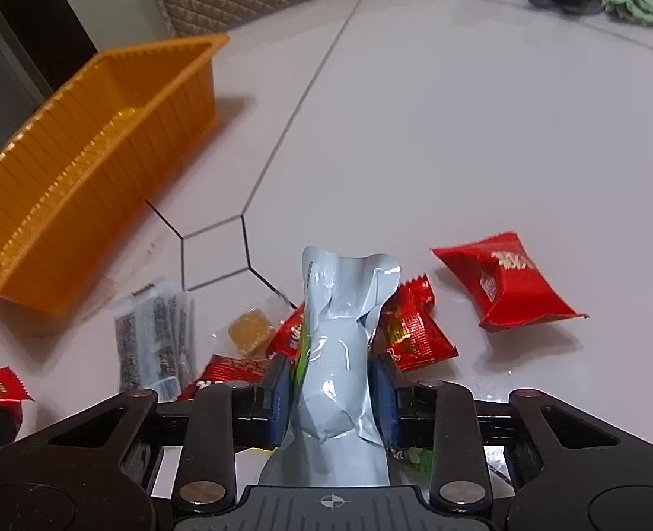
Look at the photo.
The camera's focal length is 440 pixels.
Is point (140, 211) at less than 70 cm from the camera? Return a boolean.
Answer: True
